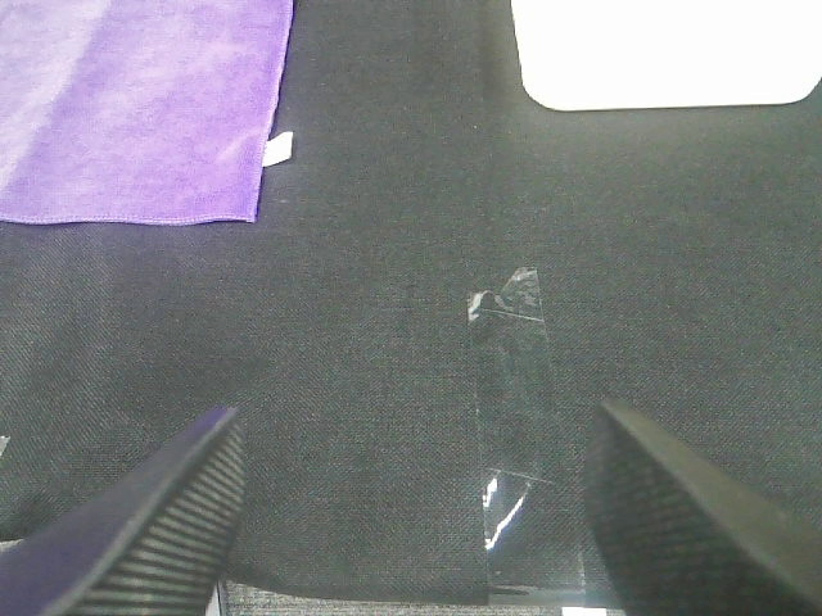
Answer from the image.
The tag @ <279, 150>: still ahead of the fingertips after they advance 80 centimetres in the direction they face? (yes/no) No.
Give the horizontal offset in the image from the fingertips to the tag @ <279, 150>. 8.4 centimetres left.
